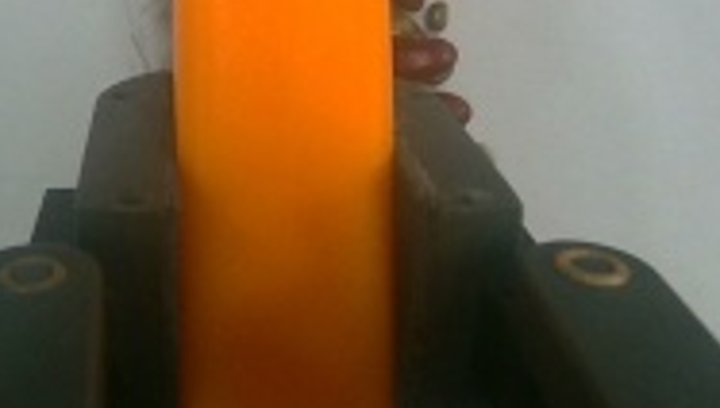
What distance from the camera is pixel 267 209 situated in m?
0.078

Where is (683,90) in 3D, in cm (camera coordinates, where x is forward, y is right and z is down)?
(16.1, 5.6, -2.1)

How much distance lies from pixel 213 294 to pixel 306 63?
23 mm

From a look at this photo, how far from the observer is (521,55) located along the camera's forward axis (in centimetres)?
15.7

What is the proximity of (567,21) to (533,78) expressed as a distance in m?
0.012

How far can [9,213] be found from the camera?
143 mm

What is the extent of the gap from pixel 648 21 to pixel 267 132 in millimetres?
105

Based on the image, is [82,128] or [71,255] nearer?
[71,255]

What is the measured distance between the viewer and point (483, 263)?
3.09 inches

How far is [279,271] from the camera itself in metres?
0.078

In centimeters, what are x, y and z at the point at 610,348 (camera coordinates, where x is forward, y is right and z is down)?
(6.7, 1.8, 1.0)

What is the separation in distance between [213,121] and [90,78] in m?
0.078

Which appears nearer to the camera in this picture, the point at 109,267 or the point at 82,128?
the point at 109,267

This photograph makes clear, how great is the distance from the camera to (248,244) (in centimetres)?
7.8

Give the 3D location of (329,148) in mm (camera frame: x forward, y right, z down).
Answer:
(79, -3, -5)

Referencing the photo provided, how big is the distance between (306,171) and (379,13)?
1.7 cm

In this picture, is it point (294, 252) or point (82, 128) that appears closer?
point (294, 252)

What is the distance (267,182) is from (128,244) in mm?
14

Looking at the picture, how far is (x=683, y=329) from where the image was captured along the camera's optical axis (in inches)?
2.76

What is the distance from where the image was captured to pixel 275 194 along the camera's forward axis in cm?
7.8

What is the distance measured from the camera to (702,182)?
0.162 meters
